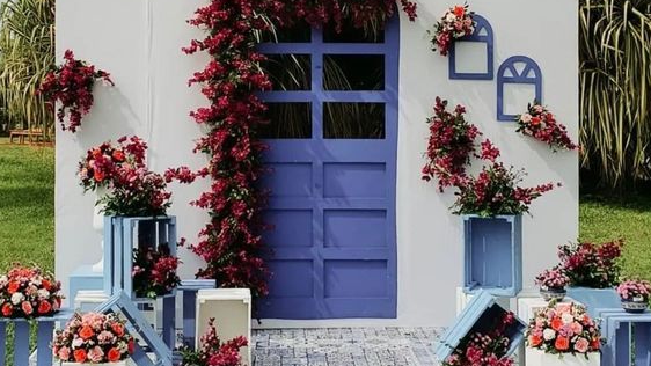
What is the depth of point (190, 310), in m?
5.168
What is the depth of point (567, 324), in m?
4.141
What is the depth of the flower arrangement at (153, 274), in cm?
476.2
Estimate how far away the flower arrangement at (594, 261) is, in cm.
475.0
